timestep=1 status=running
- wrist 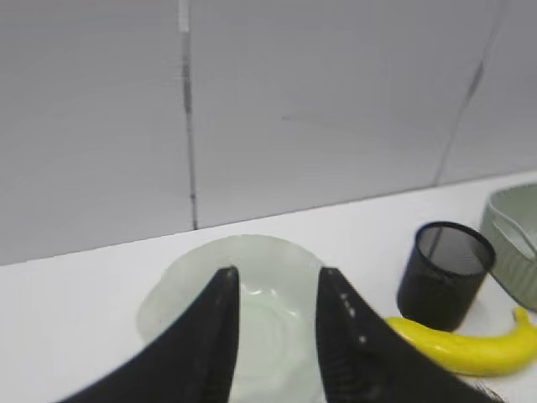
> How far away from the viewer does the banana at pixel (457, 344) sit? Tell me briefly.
41.4 centimeters, roughly.
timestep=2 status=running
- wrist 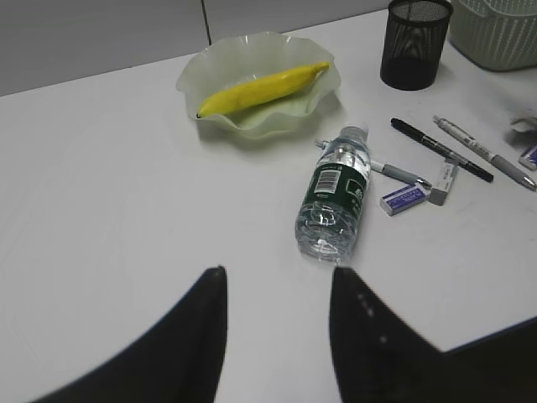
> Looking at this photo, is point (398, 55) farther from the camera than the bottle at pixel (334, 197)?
yep
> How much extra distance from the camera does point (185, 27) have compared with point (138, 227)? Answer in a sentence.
Point (185, 27) sits 21.4 centimeters further back.
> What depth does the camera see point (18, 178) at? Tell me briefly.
About 51.9 centimeters from the camera.
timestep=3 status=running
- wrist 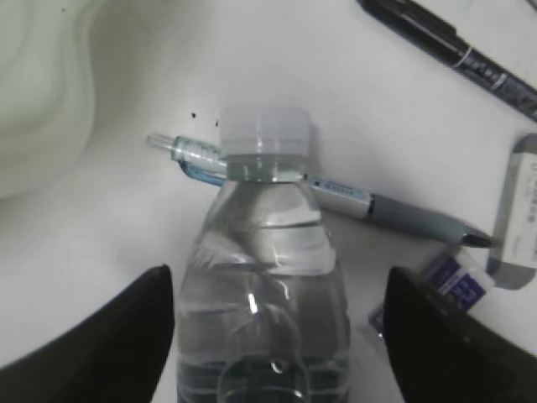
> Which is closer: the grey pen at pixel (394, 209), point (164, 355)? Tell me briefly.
Point (164, 355).
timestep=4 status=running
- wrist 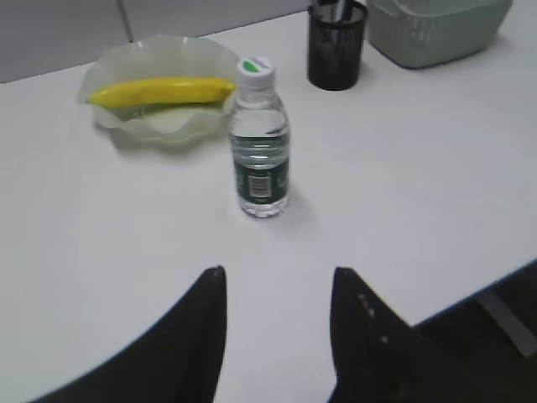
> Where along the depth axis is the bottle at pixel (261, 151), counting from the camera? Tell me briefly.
37.5 centimeters or so.
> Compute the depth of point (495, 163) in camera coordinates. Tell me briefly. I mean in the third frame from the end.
Maybe 47.6 centimeters.
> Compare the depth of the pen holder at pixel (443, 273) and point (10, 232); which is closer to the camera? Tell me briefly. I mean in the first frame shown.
Closer: the pen holder at pixel (443, 273)
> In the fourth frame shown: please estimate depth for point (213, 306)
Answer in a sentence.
It's 9.7 centimeters away.
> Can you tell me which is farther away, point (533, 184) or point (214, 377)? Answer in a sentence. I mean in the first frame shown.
It's point (533, 184).
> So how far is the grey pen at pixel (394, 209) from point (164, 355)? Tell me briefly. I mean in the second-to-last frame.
~10.2 centimeters
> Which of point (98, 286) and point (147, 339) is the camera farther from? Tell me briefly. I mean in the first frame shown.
point (98, 286)
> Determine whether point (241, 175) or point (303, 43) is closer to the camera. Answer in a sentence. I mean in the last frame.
Point (241, 175) sits closer.
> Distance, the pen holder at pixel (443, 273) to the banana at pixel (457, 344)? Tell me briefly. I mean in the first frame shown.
~7.0 centimeters
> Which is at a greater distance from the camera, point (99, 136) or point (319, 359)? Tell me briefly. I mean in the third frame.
Looks like point (99, 136).
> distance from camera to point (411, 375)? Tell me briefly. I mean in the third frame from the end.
6.8 centimeters or so.
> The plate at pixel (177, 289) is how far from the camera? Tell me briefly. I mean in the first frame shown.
Roughly 45.9 centimeters.
